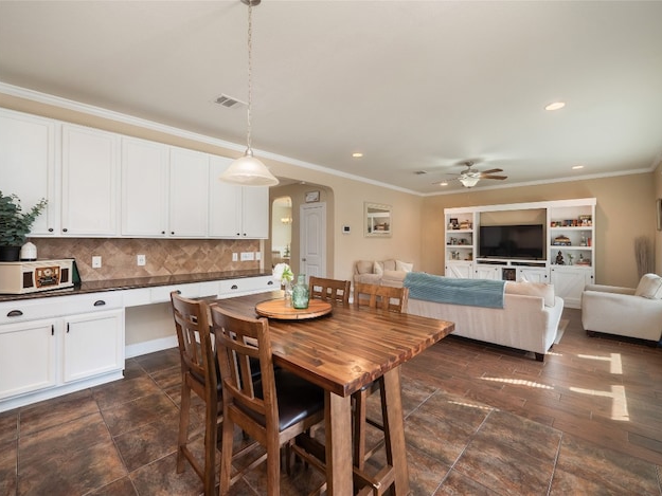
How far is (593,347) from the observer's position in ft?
12.2

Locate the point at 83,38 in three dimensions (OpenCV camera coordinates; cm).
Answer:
(-168, -142, 205)

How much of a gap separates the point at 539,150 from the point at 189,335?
5.09m

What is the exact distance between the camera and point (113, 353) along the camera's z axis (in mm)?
2768

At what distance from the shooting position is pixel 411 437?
6.71 feet

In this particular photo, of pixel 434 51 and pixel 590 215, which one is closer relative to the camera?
pixel 434 51

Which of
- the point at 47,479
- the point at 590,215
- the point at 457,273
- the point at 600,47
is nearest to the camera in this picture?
the point at 47,479

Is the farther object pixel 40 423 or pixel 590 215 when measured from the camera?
pixel 590 215

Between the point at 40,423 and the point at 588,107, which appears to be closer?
the point at 40,423

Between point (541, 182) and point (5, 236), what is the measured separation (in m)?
8.38

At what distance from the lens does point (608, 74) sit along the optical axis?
2.41 m

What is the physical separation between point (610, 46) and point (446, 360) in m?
3.01

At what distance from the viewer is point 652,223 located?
5.34 metres

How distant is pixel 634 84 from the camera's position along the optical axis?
2.57 m

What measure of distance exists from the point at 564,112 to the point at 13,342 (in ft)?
17.5

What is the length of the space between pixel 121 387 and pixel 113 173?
2.02 m

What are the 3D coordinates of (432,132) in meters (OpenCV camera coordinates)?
(1.27, -1.44, 3.73)

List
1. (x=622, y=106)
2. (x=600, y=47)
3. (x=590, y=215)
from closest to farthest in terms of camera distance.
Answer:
1. (x=600, y=47)
2. (x=622, y=106)
3. (x=590, y=215)

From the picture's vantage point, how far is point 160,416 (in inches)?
90.2

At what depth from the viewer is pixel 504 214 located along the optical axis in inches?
278

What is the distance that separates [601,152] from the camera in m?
4.49

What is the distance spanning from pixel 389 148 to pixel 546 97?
1946 millimetres

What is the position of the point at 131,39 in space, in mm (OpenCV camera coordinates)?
(-1358, -1424, 2063)
